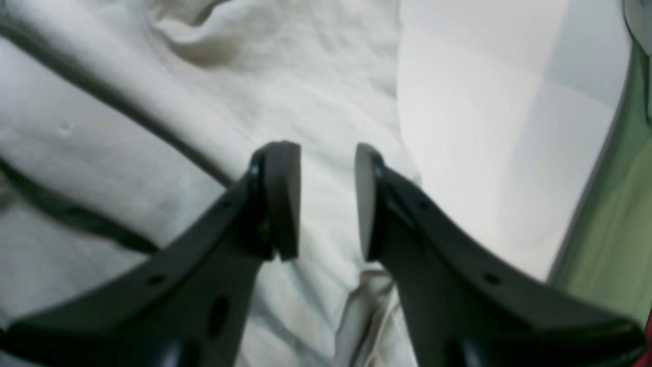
Looking at this photo, is the spot at column 357, row 232 or the t-shirt seen at column 154, row 127 farther from where the picture was taken? Answer in a sentence.
Out of the spot at column 357, row 232 and the t-shirt seen at column 154, row 127, the one further from the camera is the spot at column 357, row 232.
Estimate the camera's range to the spot at column 524, row 37. Answer in inches. Answer in a sentence.
The spot at column 524, row 37 appears at a camera distance of 10.3 inches.
Between the spot at column 524, row 37 and the t-shirt seen at column 154, row 127, how far is it, in inches? Answer in a sentence.
Taking depth into account, the t-shirt seen at column 154, row 127 and the spot at column 524, row 37 are 12.6 inches apart.
What is the Euclidean distance between the spot at column 364, row 104 and the spot at column 488, row 207, in inches? Answer in a sentence.
The actual distance between the spot at column 364, row 104 and the spot at column 488, row 207 is close to 5.4 inches.
Is the spot at column 359, row 268 nearer the camera than the spot at column 488, row 207 is?
Yep
How far does the camera sit from the spot at column 349, row 71, in inches? Answer in a sentence.
The picture puts the spot at column 349, row 71 at a depth of 7.9 inches.
Can you tell how far the spot at column 364, row 104 is from the camera, in inches? Answer in a sentence.
The picture puts the spot at column 364, row 104 at a depth of 8.0 inches.
